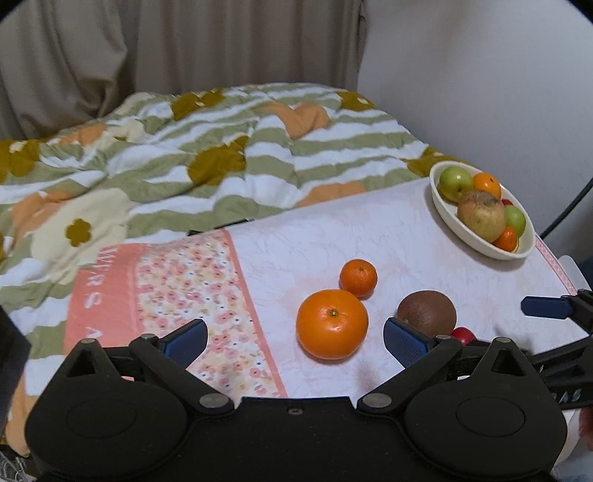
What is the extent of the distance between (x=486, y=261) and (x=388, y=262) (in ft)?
0.507

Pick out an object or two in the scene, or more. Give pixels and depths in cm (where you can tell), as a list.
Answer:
- cream oval bowl (444, 213): 31.7 cm
- small mandarin (358, 278): 24.6 cm
- brown kiwi (426, 313): 21.5 cm
- small red tomato (463, 335)
- rumpled floral quilt (185, 156): 66.3 cm

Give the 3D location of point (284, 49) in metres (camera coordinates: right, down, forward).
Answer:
(-0.056, -1.017, 1.073)

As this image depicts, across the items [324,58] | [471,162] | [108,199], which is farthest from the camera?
[324,58]

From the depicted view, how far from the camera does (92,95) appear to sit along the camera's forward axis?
772 millimetres

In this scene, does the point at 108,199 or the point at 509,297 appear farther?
the point at 108,199

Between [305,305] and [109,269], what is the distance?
217mm

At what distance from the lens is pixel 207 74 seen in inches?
40.98

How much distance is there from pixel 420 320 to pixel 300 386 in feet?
0.374

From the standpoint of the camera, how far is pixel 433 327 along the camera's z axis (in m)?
0.212

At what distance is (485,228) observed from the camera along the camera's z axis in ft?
0.907

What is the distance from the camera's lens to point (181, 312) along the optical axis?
236 mm

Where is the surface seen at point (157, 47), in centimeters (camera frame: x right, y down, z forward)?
(-58.4, -89.0, 80.6)

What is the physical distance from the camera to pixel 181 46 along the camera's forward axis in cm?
87.5

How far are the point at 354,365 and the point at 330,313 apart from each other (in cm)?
5.8

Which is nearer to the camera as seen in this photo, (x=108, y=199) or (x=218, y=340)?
(x=218, y=340)

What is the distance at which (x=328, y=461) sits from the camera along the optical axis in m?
0.043

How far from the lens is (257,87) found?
1.028m
